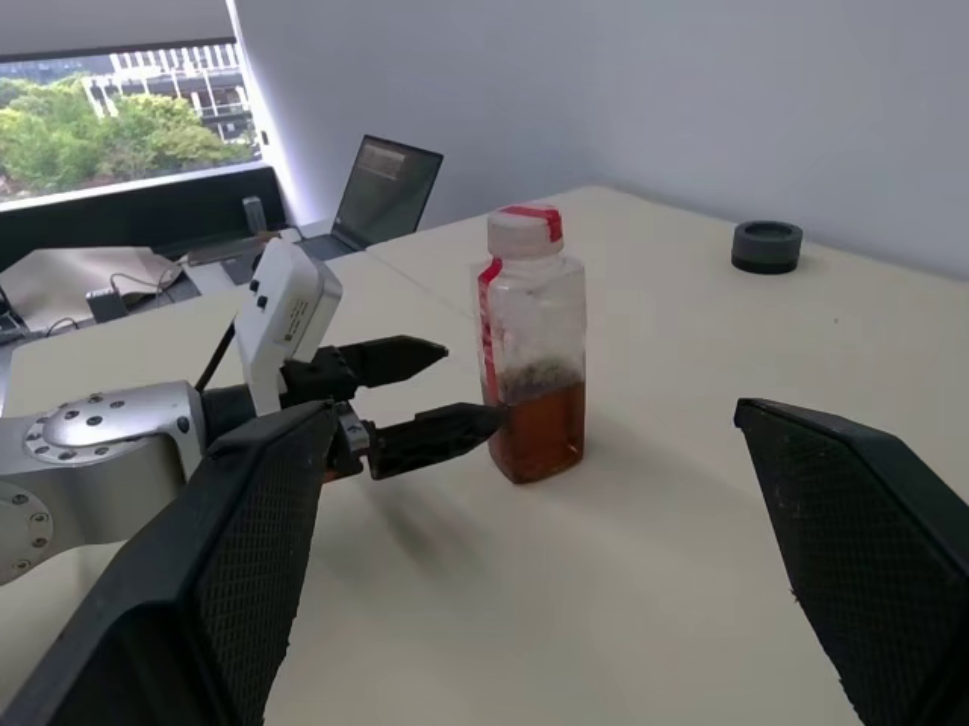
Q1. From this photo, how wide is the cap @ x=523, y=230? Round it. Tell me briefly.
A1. To fit around the cap @ x=523, y=230, the fingers should spread 4 cm.

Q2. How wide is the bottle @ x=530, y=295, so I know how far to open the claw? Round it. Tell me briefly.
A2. Measured across, the bottle @ x=530, y=295 comes to 6 cm.

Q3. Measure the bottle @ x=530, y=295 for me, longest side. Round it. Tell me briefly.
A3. The actual length of the bottle @ x=530, y=295 is close to 16 cm.

